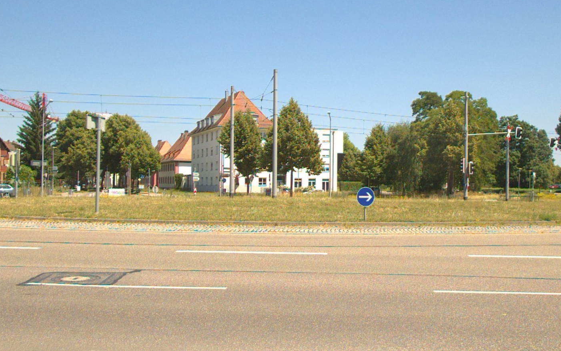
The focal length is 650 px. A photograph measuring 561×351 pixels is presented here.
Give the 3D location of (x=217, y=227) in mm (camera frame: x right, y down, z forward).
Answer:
(-1782, 1395, 18270)

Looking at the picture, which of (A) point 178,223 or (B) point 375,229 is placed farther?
(A) point 178,223

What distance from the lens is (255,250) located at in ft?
44.3

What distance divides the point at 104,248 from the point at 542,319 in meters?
9.44

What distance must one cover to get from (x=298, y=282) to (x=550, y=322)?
367 centimetres

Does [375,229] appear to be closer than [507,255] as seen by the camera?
No

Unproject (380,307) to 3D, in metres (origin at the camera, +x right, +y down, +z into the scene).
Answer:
(1.20, 1.52, 7.74)

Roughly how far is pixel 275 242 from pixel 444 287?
6.40m

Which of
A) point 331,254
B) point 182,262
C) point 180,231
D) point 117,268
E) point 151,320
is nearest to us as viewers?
point 151,320

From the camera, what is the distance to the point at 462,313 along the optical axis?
7440mm

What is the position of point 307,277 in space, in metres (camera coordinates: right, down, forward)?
(0.41, 1.51, 9.97)

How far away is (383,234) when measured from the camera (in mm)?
17512

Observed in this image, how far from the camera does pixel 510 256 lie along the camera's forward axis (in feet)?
42.1

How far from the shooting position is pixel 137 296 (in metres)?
8.36

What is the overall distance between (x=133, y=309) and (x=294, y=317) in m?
1.99

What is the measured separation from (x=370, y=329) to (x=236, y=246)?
26.1 ft

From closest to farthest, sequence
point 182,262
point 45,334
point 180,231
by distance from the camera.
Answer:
point 45,334 < point 182,262 < point 180,231

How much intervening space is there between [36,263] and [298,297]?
556cm

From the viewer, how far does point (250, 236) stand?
1660 centimetres

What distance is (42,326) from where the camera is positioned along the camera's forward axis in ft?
22.6

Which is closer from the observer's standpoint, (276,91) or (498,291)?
(498,291)

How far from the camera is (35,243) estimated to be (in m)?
14.8

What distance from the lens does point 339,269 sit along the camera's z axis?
10985mm
